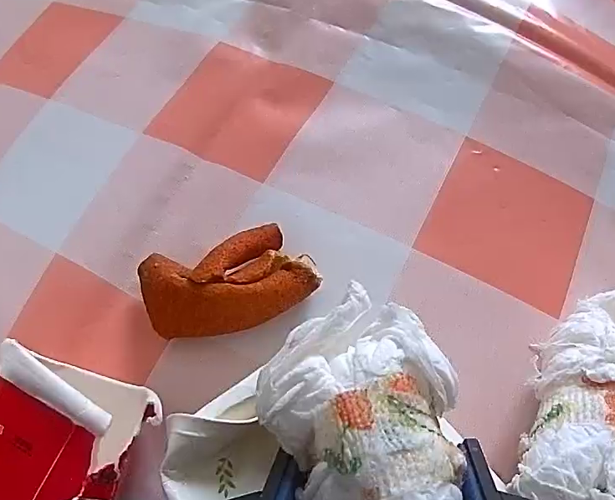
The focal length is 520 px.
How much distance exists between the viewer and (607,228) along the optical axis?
17.3 cm

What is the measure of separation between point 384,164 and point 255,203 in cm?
4.8

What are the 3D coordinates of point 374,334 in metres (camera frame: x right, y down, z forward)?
(0.014, 0.018, 0.110)

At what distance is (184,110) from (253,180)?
0.045m

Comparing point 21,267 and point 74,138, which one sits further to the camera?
point 74,138

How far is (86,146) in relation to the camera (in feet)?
0.629

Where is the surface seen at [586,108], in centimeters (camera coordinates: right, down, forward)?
(11.5, -6.5, 19.2)

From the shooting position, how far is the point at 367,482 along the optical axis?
0.088m

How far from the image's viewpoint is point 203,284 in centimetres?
14.2

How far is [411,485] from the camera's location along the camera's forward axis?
86 mm

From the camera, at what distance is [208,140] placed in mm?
191

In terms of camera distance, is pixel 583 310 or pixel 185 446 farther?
pixel 583 310

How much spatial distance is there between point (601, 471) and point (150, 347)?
136 mm

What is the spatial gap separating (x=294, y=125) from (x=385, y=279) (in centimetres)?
7.1

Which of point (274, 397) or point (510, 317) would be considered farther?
point (510, 317)

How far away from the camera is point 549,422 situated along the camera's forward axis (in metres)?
0.120

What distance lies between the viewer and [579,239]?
172mm
